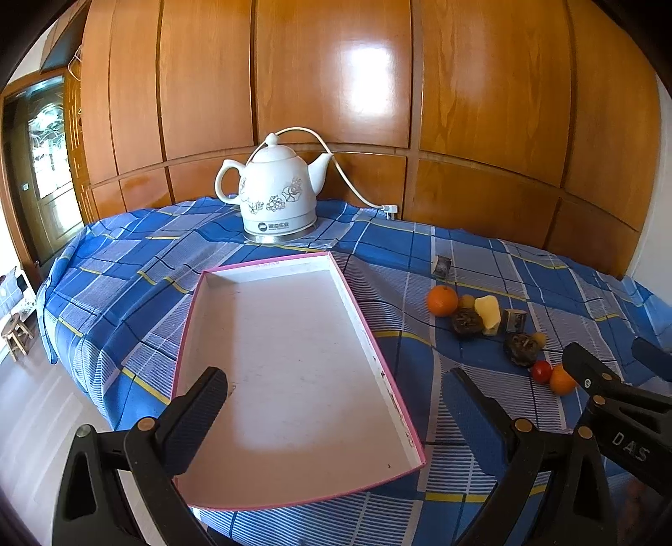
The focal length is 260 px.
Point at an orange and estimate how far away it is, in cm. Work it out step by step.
Pixel: (442, 298)
Endpoints: (442, 284), (442, 316)
Apparent size = 316 - 284 = 32 px
Physical size ≈ 3.9 cm
Depth = focal length · physical size / apparent size = 260 · 3.9 / 32 = 31.7 cm
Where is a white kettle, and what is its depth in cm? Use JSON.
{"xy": [278, 188], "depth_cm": 40.5}
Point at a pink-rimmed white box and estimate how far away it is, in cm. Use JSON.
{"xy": [313, 421], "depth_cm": 19.6}
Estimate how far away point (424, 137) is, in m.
0.450
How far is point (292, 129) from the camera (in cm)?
51.4
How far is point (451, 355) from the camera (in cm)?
25.5
